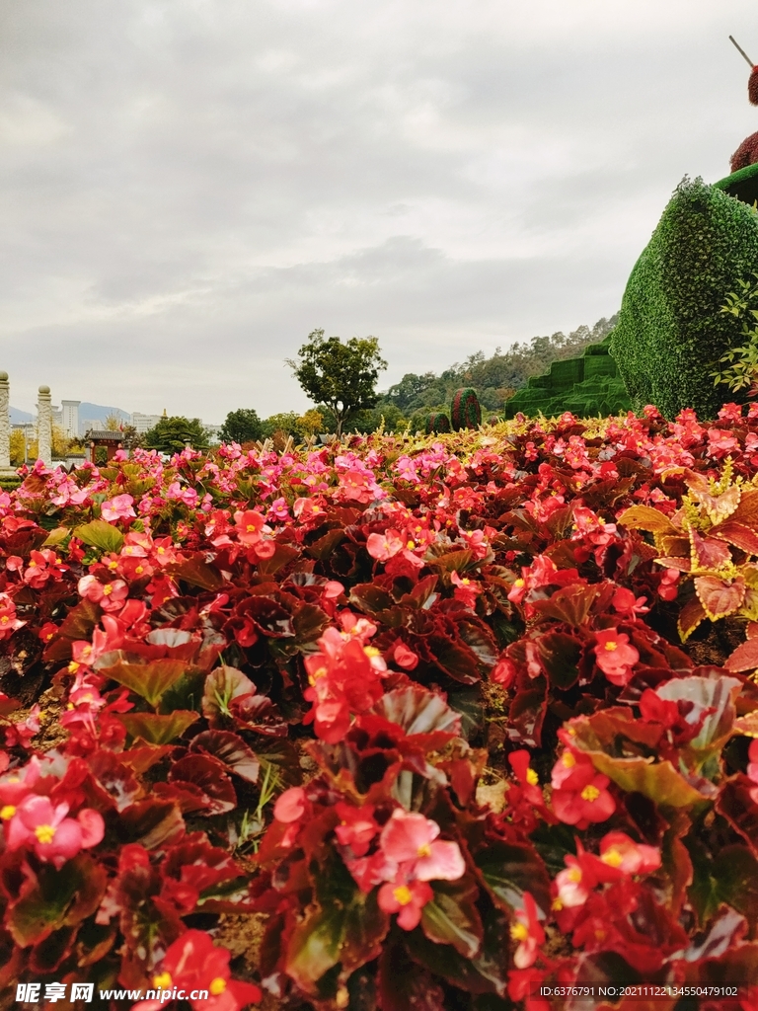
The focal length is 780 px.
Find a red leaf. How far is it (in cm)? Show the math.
Location: (228, 752)
Edges: (198, 734), (258, 770)
Span in pixels = √((258 - 198)² + (770 - 734)²) = 70 px
Real span ≈ 4.4 cm
Depth = focal length · real span / span in pixels = 780 · 4.4 / 70 = 49.0 cm
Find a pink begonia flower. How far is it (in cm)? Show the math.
Location: (52, 829)
Edges: (8, 825), (103, 834)
Span in pixels = √((103 - 8)² + (834 - 825)²) = 95 px
Real span ≈ 5.4 cm
Depth = focal length · real span / span in pixels = 780 · 5.4 / 95 = 44.3 cm
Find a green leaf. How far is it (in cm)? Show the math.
Location: (635, 765)
Edges: (577, 717), (698, 805)
Span in pixels = √((698 - 577)² + (805 - 717)²) = 150 px
Real span ≈ 8.5 cm
Depth = focal length · real span / span in pixels = 780 · 8.5 / 150 = 44.2 cm
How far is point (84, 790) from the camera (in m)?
0.45
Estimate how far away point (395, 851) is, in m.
0.43
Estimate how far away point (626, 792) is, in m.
0.45
